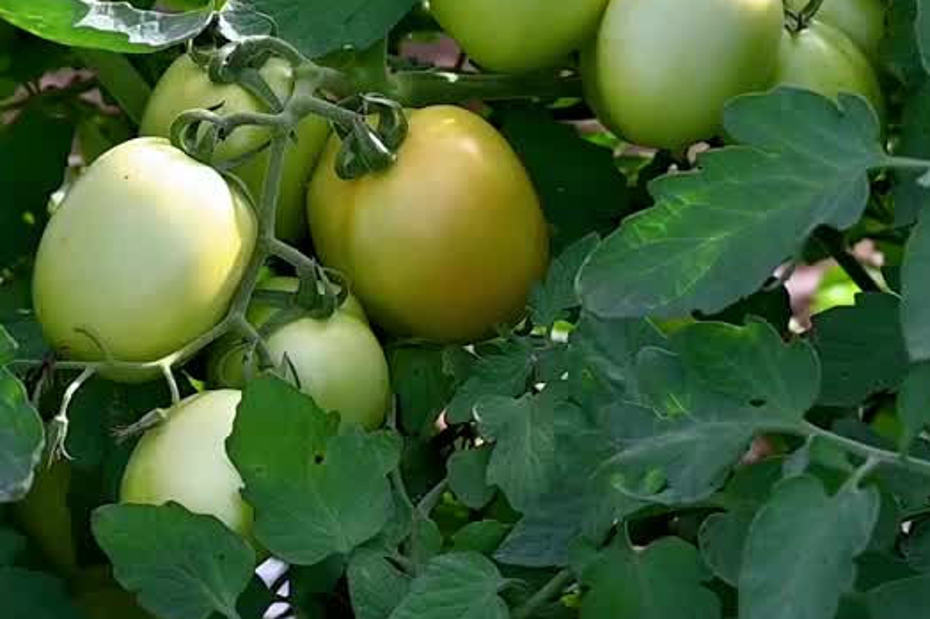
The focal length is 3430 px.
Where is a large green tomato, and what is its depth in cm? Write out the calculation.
Pixel: (435, 229)
Opposite edges: (316, 172), (538, 281)
Size in the image = √((538 - 316)² + (281 - 172)²) = 247 px
Real size ≈ 6.6 cm
Depth = focal length · real size / size in the image = 3430 · 6.6 / 247 = 91.7 cm
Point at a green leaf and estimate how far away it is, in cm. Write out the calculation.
Pixel: (737, 206)
Opposite edges: (590, 311), (868, 112)
Size in the image = √((868 - 590)² + (311 - 112)²) = 342 px
Real size ≈ 7.9 cm
Depth = focal length · real size / size in the image = 3430 · 7.9 / 342 = 79.2 cm
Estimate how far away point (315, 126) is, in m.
0.94
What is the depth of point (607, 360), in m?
0.83
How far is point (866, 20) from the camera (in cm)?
94.7
